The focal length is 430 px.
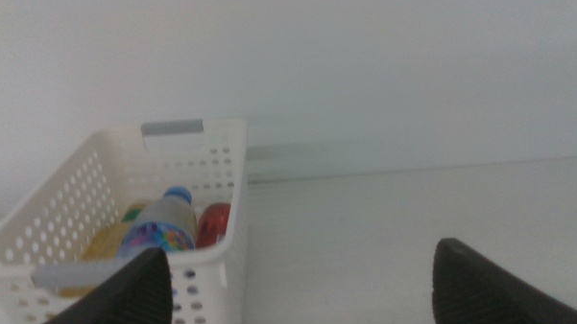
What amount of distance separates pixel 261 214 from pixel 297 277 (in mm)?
142

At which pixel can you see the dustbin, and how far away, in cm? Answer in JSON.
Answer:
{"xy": [211, 197], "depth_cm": 55.9}

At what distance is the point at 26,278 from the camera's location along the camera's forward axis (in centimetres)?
27.6

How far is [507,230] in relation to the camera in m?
0.51

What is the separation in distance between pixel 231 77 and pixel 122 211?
0.23 meters

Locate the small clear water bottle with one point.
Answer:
[163,228]

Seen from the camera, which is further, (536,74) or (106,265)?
(536,74)

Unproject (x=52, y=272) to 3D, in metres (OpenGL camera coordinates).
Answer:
(-0.148, -0.069, -0.274)

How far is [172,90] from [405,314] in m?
0.41

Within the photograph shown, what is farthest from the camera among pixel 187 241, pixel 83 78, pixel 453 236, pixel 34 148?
pixel 34 148

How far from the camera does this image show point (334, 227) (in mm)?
551

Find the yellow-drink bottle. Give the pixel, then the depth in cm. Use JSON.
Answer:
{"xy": [110, 242], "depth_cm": 48.7}

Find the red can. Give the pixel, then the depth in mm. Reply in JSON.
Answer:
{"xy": [214, 223], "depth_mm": 479}

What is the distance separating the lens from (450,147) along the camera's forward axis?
65.9 centimetres

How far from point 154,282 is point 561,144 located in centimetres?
71.7

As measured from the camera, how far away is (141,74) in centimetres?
59.3

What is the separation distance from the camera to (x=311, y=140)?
25.52 inches

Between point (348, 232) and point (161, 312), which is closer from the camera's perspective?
point (161, 312)

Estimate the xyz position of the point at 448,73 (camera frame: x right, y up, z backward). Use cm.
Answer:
(22.2, 12.3, -60.4)

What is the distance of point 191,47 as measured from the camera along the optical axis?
1.897 ft

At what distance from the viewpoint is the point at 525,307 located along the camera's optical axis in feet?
0.26
